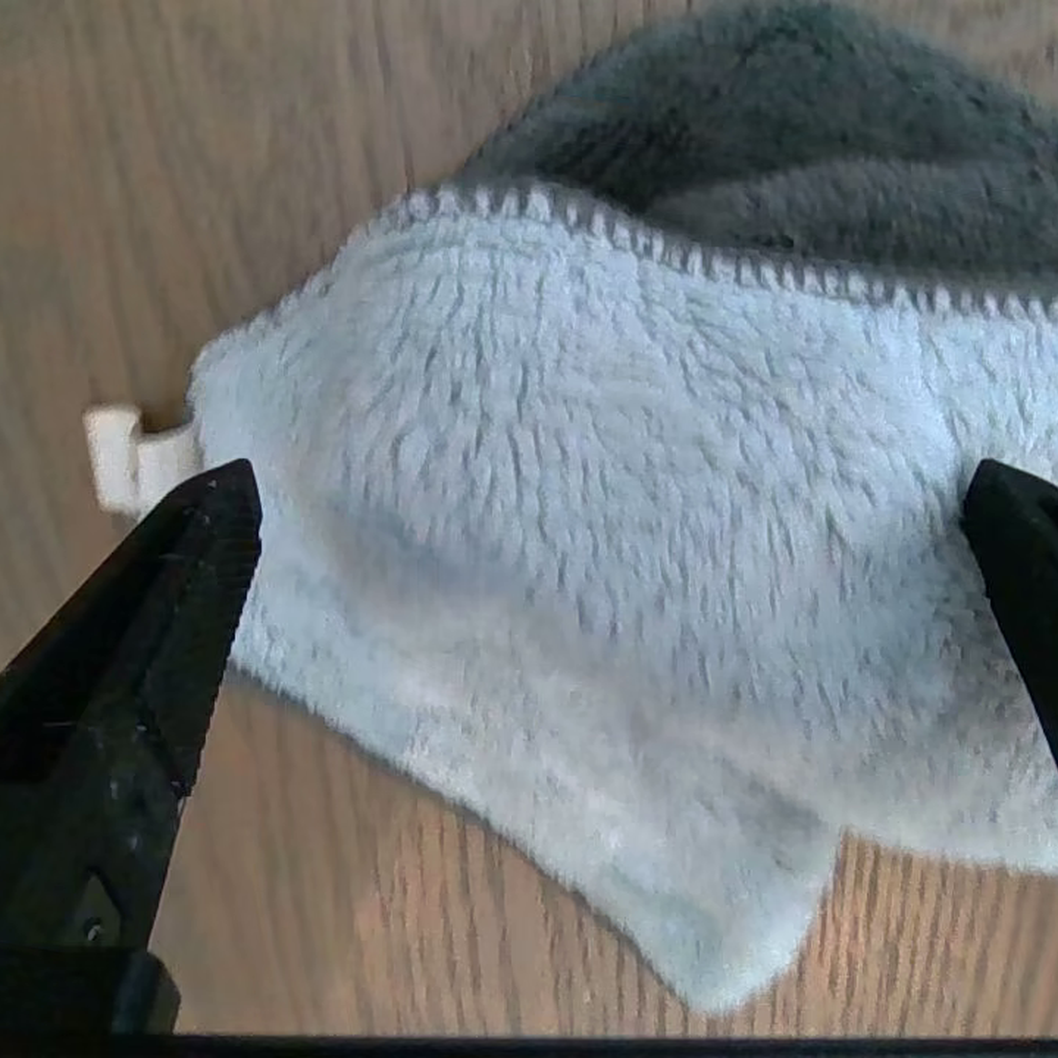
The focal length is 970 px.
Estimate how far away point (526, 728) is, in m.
0.164
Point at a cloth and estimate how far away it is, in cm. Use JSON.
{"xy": [625, 588], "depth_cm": 11.1}
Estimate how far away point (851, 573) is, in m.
0.111
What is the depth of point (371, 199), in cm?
14.4
